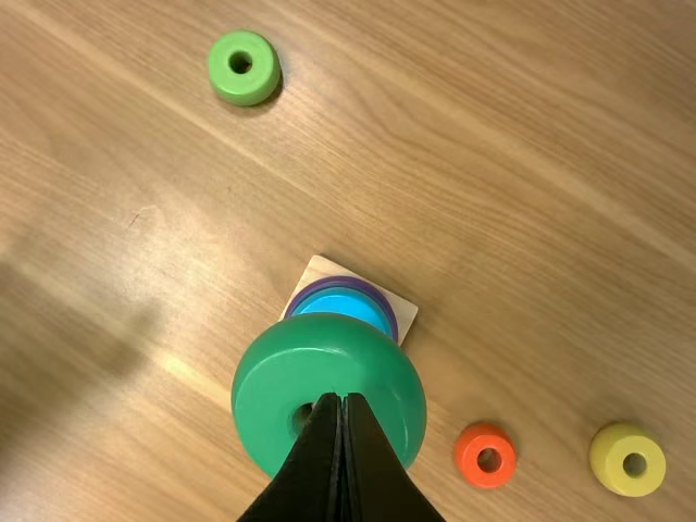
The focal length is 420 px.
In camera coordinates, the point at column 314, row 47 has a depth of thirty-two centimetres.
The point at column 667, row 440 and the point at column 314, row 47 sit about forty centimetres from each other.
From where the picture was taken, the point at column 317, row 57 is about thirty-two centimetres away.
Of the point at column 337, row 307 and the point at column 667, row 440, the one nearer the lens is the point at column 337, row 307.
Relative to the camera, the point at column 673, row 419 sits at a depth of thirty-one centimetres.
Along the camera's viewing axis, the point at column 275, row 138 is thirty-two centimetres out.
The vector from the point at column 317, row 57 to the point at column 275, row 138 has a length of seven centimetres.
